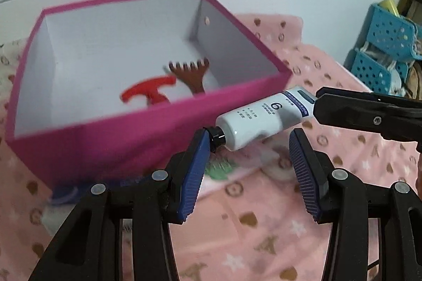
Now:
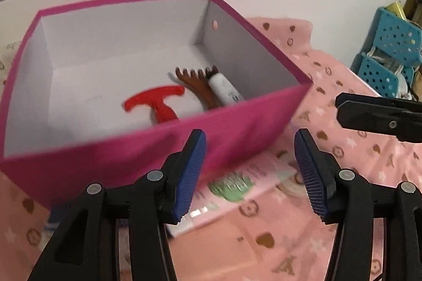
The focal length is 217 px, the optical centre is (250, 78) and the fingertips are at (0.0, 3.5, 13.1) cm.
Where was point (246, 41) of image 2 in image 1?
[235, 36]
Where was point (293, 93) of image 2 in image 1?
[273, 81]
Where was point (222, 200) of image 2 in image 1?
[208, 179]
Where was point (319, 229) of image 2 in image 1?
[301, 212]
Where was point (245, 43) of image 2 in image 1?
[234, 38]
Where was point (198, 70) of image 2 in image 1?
[190, 63]
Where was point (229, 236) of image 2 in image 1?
[214, 213]
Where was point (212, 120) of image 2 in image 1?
[200, 103]
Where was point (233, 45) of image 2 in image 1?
[223, 40]
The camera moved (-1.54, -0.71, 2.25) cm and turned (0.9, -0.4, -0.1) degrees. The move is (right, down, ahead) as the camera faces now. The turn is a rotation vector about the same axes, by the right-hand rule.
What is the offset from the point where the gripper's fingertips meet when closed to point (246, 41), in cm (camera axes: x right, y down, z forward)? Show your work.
In image 1: (235, 36)
Lens distortion: small
Without the rotation = (235, 36) rotated by (-0.9, 0.4, 0.1) degrees = (237, 40)
Shift in x = 237 - 246 = -9 px, too small to triangulate
Depth by eye ~ 29.4 cm
Right of the camera = (x - centre x) * depth / focal length = (246 - 250) * 29.4 / 217 = -0.5 cm
Down from the camera = (y - centre y) * depth / focal length = (41 - 78) * 29.4 / 217 = -5.0 cm
Offset = (right, down, depth) - fingertips = (-0.5, -5.0, 29.4) - (0.0, 3.5, 13.1) = (-0.5, -8.5, 16.3) cm
If I closed now, would that point be between the fingertips? no
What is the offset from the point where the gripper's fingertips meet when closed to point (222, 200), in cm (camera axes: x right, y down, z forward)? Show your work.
In image 1: (208, 179)
Lens distortion: too large to triangulate
Depth by eye ~ 17.0 cm
Right of the camera ~ -2.5 cm
Down from the camera ~ 10.8 cm
Offset = (right, down, depth) - fingertips = (-2.5, 10.8, 17.0) - (0.0, 3.5, 13.1) = (-2.5, 7.3, 3.9) cm
If I closed now, would that point be between the fingertips? no
